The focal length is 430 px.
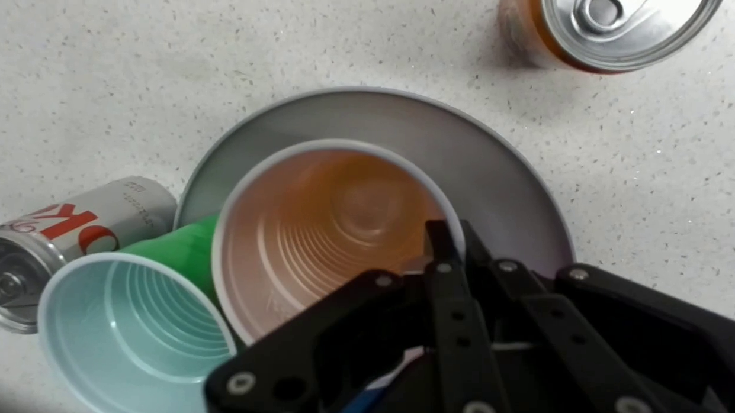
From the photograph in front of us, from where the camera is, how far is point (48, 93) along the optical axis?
286 mm

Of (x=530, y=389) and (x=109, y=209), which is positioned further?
(x=109, y=209)

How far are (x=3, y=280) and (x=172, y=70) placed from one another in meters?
0.143

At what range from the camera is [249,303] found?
0.590 ft

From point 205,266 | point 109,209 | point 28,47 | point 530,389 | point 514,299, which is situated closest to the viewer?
point 530,389

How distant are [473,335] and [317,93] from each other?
189mm

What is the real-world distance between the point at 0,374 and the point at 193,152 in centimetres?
29.0

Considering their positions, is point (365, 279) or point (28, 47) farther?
point (28, 47)

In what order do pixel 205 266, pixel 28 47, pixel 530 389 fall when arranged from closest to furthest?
pixel 530 389 → pixel 205 266 → pixel 28 47

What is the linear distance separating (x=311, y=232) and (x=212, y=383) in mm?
135

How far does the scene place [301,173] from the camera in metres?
0.198

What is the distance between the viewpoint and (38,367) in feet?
1.210

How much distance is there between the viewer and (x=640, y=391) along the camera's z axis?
73 millimetres

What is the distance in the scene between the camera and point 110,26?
0.266 m

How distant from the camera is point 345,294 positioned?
4.52 inches

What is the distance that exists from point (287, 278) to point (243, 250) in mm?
28

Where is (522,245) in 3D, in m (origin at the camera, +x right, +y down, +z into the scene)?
(0.095, 0.024, 0.264)

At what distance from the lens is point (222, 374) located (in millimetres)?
89

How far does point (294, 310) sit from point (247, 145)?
0.118m

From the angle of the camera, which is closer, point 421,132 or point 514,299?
point 514,299

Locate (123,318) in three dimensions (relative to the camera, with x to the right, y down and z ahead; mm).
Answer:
(-125, 57, 223)

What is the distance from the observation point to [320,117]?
258mm

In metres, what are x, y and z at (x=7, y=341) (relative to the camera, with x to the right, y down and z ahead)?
(-0.299, 0.113, 0.364)
